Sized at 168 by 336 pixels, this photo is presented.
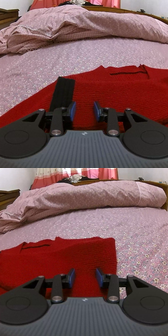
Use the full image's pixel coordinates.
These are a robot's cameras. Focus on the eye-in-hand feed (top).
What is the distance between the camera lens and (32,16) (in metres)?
0.770

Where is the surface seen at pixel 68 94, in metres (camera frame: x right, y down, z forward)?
(-0.027, 0.019, 0.175)

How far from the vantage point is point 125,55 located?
34.4 centimetres

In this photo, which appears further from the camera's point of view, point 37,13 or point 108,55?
point 37,13

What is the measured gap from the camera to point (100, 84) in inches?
7.69

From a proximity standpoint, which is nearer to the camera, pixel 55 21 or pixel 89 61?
pixel 89 61

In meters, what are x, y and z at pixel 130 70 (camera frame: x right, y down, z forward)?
(0.135, -0.038, 0.258)

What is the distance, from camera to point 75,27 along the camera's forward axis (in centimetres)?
43.6

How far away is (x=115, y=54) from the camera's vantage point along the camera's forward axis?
1.162 feet

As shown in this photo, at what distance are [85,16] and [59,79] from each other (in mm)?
428

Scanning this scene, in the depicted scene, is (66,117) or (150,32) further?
(150,32)

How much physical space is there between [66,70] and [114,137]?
0.839ft

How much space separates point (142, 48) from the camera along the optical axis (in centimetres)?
40.7

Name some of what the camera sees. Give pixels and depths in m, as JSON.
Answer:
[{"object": "black ribbed cuff", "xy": [64, 90], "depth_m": 0.178}, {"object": "red knitted sweater", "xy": [117, 93], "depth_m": 0.176}, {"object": "rumpled pink duvet", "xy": [85, 26], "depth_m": 0.432}]

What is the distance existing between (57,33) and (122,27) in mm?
371

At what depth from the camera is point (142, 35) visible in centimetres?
49.3

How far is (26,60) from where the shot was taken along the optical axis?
0.355m

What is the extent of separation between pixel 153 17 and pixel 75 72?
2220mm
